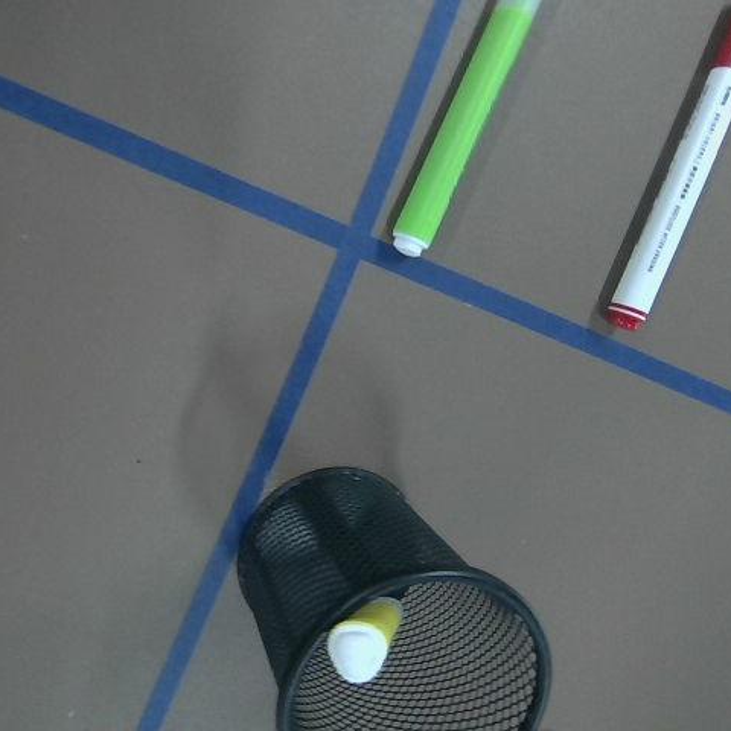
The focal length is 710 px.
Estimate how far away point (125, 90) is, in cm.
25.4
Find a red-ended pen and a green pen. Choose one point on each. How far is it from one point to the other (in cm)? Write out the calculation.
Red-ended pen: pixel (701, 140), depth: about 29.3 cm
Green pen: pixel (504, 44), depth: about 26.9 cm
Gap in the image plane: about 9.5 cm
Depth gap = 29.3 - 26.9 = 2.4 cm
Distance = sqrt(gap in the image plane^2 + depth gap^2) = sqrt(9.5^2 + 2.4^2) = 9.8 cm
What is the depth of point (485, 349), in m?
0.31
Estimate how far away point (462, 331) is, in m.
0.30
